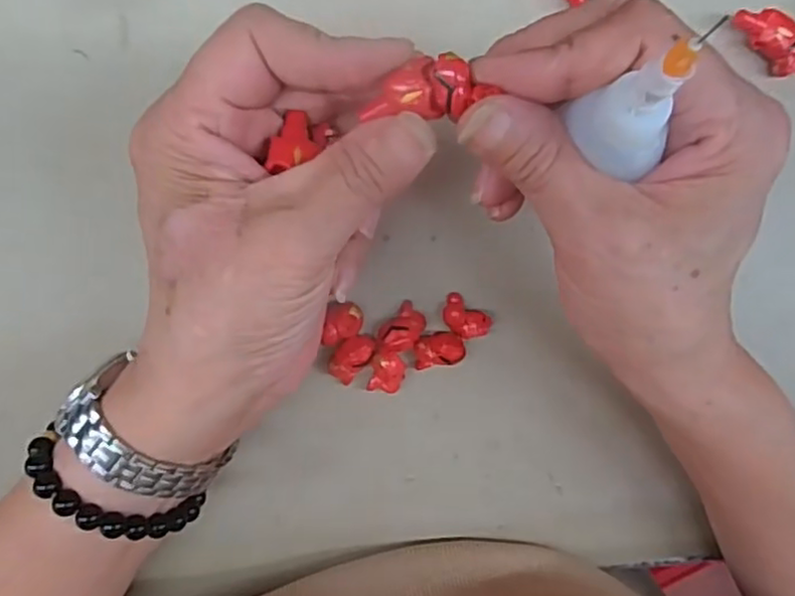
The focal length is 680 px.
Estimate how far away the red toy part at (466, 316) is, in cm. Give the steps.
Edge pixels: (445, 300), (488, 331)
Physical size ~ 2.2 cm
Apparent size = sqrt((488 - 445)**2 + (331 - 300)**2) = 53 px
Depth = focal length * physical size / apparent size = 680 * 2.2 / 53 = 28.2 cm
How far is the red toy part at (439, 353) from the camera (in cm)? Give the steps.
Edge pixels: (413, 350), (465, 350)
Physical size ~ 2.2 cm
Apparent size = 465 - 413 = 52 px
Depth = focal length * physical size / apparent size = 680 * 2.2 / 52 = 28.8 cm
